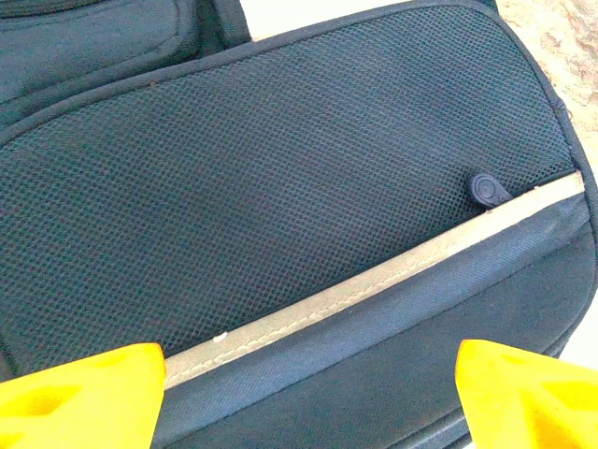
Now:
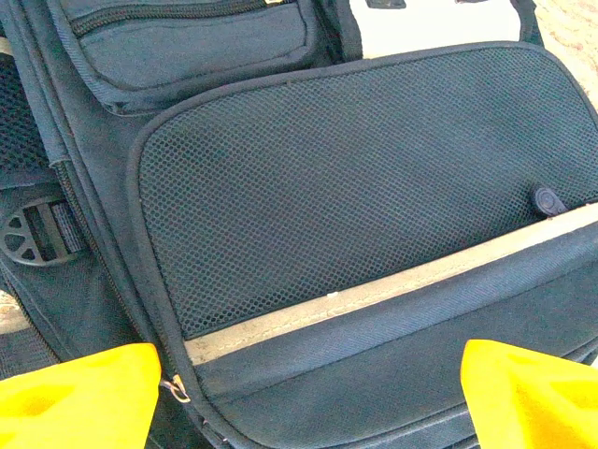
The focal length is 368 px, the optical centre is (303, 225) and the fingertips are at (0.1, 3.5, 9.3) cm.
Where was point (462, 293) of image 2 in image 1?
[382, 315]
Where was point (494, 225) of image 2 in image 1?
[423, 227]
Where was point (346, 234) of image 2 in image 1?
[238, 259]
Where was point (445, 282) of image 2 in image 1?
[359, 305]
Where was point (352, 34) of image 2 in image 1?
[232, 14]
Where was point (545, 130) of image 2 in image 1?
[482, 103]
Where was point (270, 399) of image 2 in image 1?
out of view
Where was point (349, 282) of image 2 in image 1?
[243, 319]
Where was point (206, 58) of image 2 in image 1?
[52, 64]
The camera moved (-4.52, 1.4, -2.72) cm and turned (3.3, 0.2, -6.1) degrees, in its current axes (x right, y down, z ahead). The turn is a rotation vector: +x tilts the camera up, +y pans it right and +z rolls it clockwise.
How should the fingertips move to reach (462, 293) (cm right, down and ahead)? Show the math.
Match in image 1: (382, 315)
Lens distortion: small
Corrected for the turn = (382, 315) rotated by (-3.3, -0.2, 6.1) degrees = (371, 346)
Shift in x = 371 - 462 = -91 px
Pixels from centre = 371 - 303 = 68 px
Depth = (focal length * move right - pixels from centre * move ahead) / shift = (368 * (-4.52) - 68 * (-2.72)) / (-91) = (-1663.36 - (-184.96)) / (-91) = -1478.4 / (-91) = 16.2 cm
Right of the camera = (x - centre x) * depth / focal length = (462 - 303) * 16.2 / 368 = 7.0 cm
Down from the camera = (y - centre y) * depth / focal length = (293 - 225) * 16.2 / 368 = 3.0 cm
From the fingertips = (right, down, depth) - fingertips = (7.0, 3.0, 16.2) - (0.1, 3.5, 9.3) = (6.9, -0.5, 6.9) cm
Between the fingers? no
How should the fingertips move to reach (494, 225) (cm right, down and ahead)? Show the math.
Match in image 1: (423, 227)
Lens distortion: small
Corrected for the turn = (423, 227) rotated by (-3.3, -0.2, 6.1) degrees = (420, 261)
Shift in x = 420 - 494 = -74 px
Pixels from centre = 420 - 303 = 117 px
Depth = (focal length * move right - pixels from centre * move ahead) / shift = (368 * (-4.52) - 117 * (-2.72)) / (-74) = (-1663.36 - (-318.24)) / (-74) = -1345.12 / (-74) = 18.2 cm
Right of the camera = (x - centre x) * depth / focal length = (494 - 303) * 18.2 / 368 = 9.4 cm
Down from the camera = (y - centre y) * depth / focal length = (225 - 225) * 18.2 / 368 = 0.0 cm
From the fingertips = (right, down, depth) - fingertips = (9.4, 0.0, 18.2) - (0.1, 3.5, 9.3) = (9.3, -3.5, 8.9) cm
Between the fingers? no
